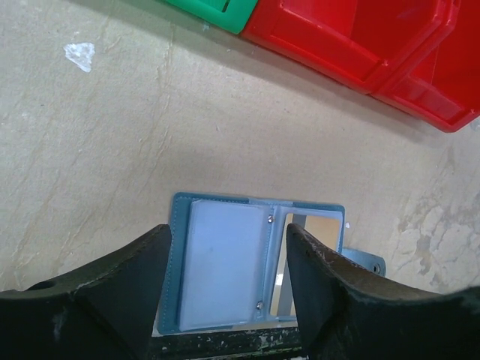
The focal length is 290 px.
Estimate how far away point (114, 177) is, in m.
0.188
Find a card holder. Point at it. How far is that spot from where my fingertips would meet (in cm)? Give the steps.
Where the fingertips would meet: pixel (227, 231), depth ≈ 14.8 cm
Card holder: pixel (226, 260), depth ≈ 21.9 cm
Ahead = object depth − fingertip depth = 21.9 − 14.8 = 7.1 cm
Right of the fingertips ≈ -0.5 cm
Down from the fingertips ≈ 3.4 cm
Straight-line distance = √(ahead² + right² + down²) = √(7.1² + (-0.5)² + 3.4²) = 7.9 cm
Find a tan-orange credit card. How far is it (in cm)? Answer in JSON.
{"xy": [324, 228], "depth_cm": 25.1}
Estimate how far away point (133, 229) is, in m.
0.196
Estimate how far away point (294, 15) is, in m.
0.187
